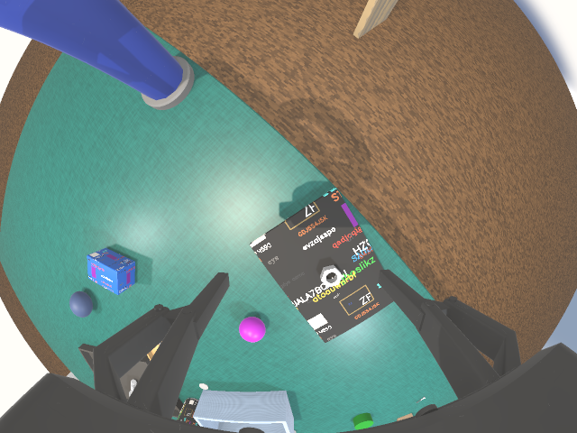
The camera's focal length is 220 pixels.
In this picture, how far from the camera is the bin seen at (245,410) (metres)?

around 0.306 meters

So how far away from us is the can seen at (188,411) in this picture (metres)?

around 0.320 meters

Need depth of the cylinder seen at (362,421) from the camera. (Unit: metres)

around 0.349 meters

